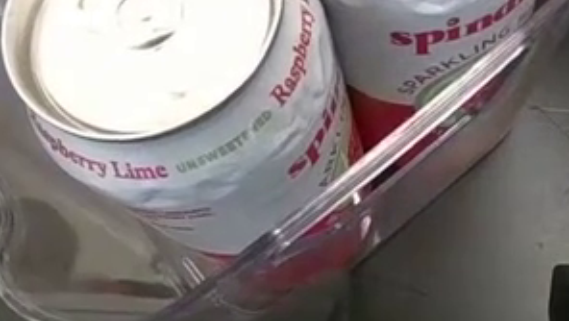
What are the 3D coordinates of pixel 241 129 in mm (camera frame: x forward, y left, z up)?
(119, 7, 6)

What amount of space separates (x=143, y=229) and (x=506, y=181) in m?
0.14

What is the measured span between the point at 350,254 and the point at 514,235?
0.06m

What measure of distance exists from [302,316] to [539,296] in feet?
0.51

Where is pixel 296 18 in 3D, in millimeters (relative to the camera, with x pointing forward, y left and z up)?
(123, -3, 27)

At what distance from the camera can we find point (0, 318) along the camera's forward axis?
253 millimetres

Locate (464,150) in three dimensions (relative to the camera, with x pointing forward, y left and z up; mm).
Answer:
(210, -63, 3)

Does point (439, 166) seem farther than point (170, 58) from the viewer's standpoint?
Yes

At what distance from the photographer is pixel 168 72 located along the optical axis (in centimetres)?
11.9

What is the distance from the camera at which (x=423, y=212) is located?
22.9 centimetres

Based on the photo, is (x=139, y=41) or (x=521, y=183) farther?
(x=521, y=183)

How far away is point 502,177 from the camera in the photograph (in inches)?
8.92

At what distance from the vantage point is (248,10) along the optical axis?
12.1 cm

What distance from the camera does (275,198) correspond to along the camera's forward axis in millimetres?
138

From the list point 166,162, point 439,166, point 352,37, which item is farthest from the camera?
point 439,166

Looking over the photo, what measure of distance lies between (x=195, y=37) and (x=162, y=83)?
0.01 m

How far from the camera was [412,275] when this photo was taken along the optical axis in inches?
8.73

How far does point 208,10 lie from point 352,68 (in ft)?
0.17

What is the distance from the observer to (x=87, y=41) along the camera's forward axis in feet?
0.41

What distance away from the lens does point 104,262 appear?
0.826 feet

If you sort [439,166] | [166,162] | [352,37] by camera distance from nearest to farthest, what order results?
[166,162], [352,37], [439,166]

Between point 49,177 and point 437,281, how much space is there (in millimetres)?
162
